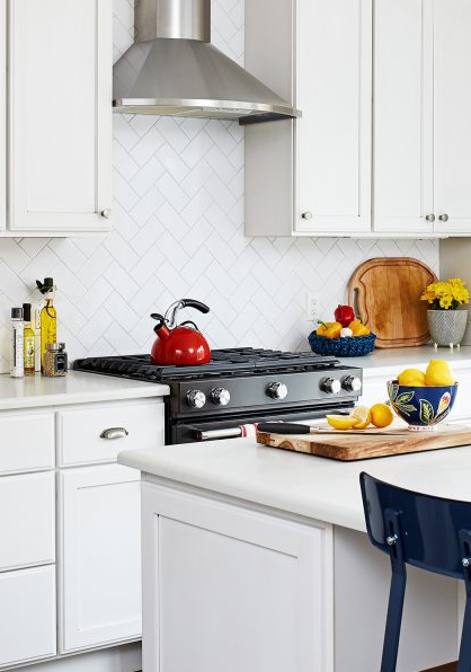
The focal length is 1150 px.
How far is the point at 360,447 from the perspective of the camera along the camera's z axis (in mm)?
2279

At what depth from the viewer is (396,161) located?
4578 mm

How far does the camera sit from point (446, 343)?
4960 millimetres

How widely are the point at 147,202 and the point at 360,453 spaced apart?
7.43 feet

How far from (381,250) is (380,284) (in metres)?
0.16

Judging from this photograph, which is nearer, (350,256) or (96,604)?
(96,604)

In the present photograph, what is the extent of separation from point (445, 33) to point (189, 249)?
4.66 feet

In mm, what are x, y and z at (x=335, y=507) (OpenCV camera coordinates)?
(165, 283, 1897)

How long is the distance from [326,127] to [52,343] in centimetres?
134

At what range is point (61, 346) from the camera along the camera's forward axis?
3.97 m

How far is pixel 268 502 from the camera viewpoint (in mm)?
2021

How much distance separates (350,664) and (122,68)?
2689 mm

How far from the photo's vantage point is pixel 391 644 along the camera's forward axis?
175 centimetres

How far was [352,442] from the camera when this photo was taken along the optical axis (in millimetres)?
2308

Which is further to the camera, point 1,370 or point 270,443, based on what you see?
point 1,370

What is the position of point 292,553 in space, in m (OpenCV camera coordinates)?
(0.10, 0.38, 2.02)

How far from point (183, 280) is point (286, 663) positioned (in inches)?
100

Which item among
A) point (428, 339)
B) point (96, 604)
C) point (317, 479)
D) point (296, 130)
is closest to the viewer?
point (317, 479)

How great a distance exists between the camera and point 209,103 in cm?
392

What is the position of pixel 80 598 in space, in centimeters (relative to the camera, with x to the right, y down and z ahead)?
(-47, 80, 354)

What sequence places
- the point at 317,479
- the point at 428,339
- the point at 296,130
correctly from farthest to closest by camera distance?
the point at 428,339 → the point at 296,130 → the point at 317,479

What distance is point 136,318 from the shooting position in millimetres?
4334

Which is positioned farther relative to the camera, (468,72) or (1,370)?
(468,72)
